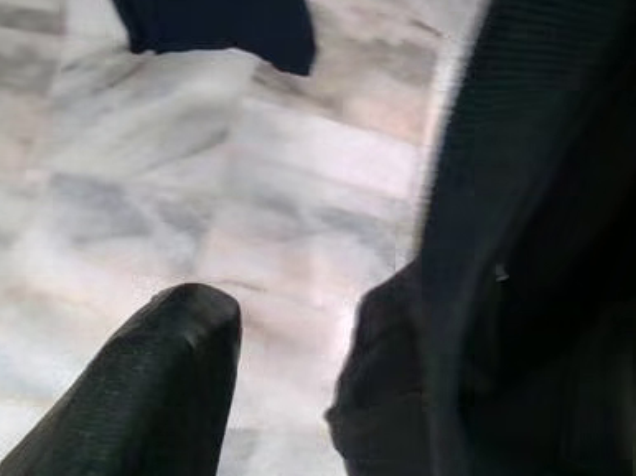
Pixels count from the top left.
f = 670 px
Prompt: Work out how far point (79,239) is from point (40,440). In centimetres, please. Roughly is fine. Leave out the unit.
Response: 96

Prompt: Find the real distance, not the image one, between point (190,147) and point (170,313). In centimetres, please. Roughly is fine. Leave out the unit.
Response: 102

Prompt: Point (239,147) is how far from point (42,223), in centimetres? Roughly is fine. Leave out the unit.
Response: 31

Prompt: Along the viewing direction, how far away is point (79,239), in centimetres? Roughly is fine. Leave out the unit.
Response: 98

